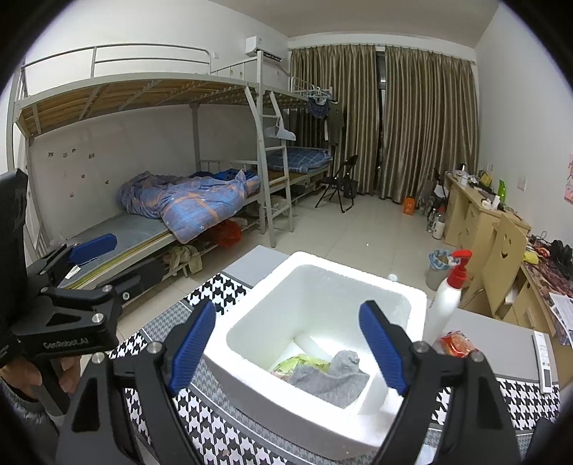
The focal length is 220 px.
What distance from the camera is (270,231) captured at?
2.017 m

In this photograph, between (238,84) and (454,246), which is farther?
(454,246)

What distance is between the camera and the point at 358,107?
2973 millimetres

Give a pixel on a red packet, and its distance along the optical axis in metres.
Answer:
(457, 343), 0.276 metres

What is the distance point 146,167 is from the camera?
1.820 meters

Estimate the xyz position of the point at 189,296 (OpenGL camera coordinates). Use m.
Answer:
(-0.209, -0.113, -0.430)

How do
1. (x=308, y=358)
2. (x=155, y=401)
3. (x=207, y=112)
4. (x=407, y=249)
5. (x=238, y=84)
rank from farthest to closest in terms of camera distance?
(x=207, y=112)
(x=407, y=249)
(x=238, y=84)
(x=308, y=358)
(x=155, y=401)

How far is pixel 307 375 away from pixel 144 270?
212mm

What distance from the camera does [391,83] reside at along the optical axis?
2482mm

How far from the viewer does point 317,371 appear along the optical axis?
0.748ft

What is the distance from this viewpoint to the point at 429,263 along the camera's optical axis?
5.941 feet

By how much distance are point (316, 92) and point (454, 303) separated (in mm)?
3211

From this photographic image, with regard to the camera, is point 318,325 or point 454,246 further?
point 454,246

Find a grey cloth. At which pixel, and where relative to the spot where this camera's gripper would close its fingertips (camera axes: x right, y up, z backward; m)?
(330,376), offset (0.050, -0.121, -0.095)

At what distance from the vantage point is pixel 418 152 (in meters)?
2.812

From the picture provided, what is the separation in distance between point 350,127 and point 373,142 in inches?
17.97

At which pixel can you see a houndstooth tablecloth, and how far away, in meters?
(215, 290), 0.454 meters

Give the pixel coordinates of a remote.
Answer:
[544, 361]

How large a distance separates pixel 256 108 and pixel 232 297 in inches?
64.81

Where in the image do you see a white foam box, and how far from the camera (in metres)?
[272, 297], 0.229 metres

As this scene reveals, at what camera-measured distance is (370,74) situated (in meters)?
2.583

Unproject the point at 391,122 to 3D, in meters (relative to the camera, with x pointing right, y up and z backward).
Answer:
(1.653, 1.921, -2.816)
